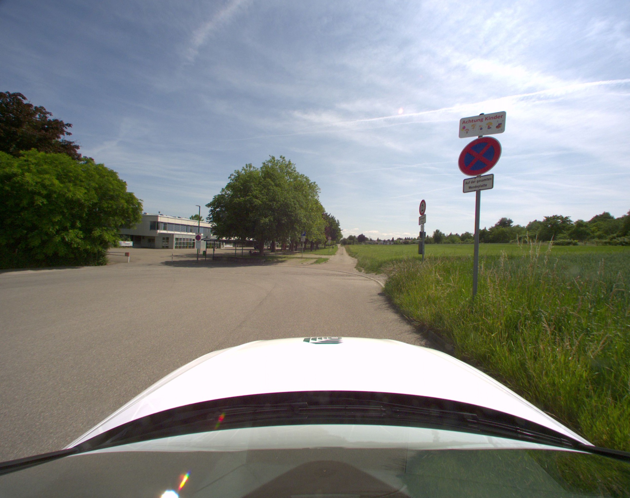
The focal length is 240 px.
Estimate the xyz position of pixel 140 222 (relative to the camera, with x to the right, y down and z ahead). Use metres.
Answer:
(-17.81, -2.46, 23.47)

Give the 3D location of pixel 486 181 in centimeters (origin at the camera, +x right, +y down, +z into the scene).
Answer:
(259, -102, 367)

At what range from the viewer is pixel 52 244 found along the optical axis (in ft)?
59.4

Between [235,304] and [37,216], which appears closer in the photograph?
[235,304]

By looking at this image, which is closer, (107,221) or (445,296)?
(445,296)

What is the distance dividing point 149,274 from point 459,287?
57.8ft

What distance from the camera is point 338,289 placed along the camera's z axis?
29.2ft

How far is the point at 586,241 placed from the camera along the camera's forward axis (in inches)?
2286

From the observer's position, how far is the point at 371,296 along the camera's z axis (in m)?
7.58

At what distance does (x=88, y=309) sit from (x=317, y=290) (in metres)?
6.55

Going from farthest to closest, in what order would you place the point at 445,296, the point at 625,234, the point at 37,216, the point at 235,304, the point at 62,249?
the point at 625,234, the point at 62,249, the point at 37,216, the point at 235,304, the point at 445,296

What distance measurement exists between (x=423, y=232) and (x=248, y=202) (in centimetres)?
1847

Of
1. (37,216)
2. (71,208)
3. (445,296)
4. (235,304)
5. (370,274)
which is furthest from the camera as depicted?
(71,208)

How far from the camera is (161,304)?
272 inches

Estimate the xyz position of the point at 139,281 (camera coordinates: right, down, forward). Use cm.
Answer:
(-923, 173, 1212)

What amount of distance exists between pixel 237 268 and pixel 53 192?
44.0ft

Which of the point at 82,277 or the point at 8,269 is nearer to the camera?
the point at 82,277

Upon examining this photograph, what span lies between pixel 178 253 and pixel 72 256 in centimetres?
2413

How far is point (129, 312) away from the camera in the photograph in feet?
19.5

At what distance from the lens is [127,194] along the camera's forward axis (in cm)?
2173

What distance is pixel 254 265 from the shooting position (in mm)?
22601

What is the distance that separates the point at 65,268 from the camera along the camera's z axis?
19302 millimetres

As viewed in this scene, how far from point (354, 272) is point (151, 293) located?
10771 millimetres
